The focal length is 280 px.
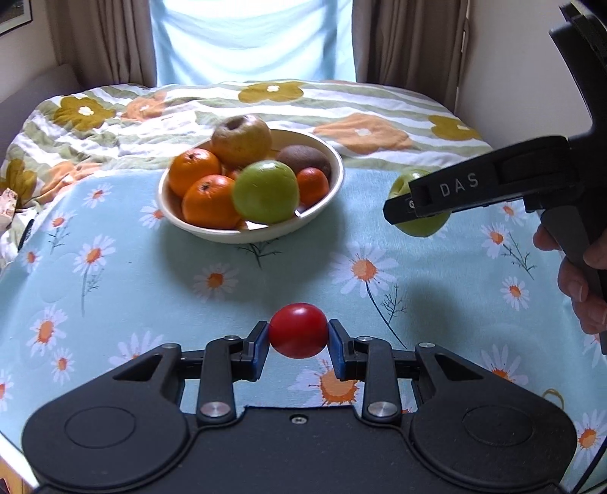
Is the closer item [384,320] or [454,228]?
[384,320]

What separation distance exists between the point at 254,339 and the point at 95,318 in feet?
0.631

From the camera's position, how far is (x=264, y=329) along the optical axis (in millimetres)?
133

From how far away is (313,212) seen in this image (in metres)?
0.234

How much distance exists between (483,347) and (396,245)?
0.409 ft

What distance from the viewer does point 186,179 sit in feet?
0.852

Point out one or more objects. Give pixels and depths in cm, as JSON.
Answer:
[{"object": "yellowish apple", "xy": [241, 140], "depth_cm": 27.5}, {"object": "green apple", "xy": [265, 192], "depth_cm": 21.1}, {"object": "blue daisy tablecloth", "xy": [114, 266], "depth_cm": 24.6}, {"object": "brown kiwi", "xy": [303, 157], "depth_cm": 28.2}, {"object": "striped flower-print quilt", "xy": [341, 106], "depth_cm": 87.9}, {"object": "cream bowl", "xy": [273, 232], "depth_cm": 23.2}]

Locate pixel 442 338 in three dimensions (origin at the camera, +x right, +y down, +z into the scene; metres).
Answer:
(0.114, 0.059, 0.198)

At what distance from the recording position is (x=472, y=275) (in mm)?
234

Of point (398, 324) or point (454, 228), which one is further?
point (454, 228)

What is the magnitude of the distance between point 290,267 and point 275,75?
146.9cm

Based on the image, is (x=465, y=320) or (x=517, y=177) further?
(x=465, y=320)

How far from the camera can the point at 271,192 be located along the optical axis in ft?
0.694

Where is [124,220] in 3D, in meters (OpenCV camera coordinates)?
(-0.207, -0.052, 0.288)

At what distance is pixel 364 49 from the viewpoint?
107.5 cm

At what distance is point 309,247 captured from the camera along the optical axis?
0.842 ft

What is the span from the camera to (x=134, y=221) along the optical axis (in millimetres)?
286

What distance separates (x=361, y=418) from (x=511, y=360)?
0.209m
